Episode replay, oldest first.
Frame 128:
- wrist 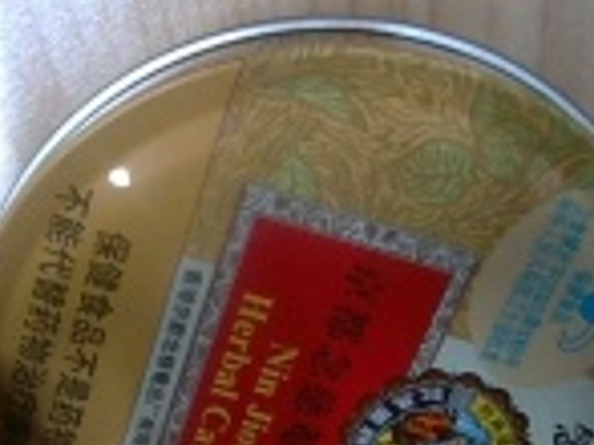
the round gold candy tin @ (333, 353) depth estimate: 8 centimeters.
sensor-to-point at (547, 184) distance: 7 centimeters.
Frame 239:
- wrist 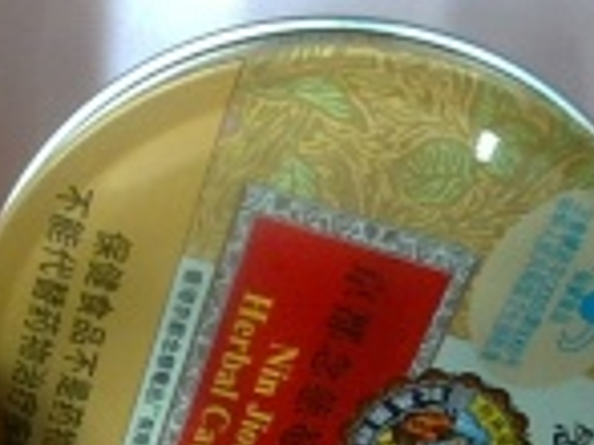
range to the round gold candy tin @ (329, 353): 8 centimeters.
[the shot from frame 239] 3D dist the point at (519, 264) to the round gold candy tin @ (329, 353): 2 centimeters.
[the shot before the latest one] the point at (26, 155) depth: 11 centimeters.
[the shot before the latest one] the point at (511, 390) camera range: 8 centimeters.
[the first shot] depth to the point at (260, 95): 7 centimeters.
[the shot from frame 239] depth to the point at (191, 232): 8 centimeters.
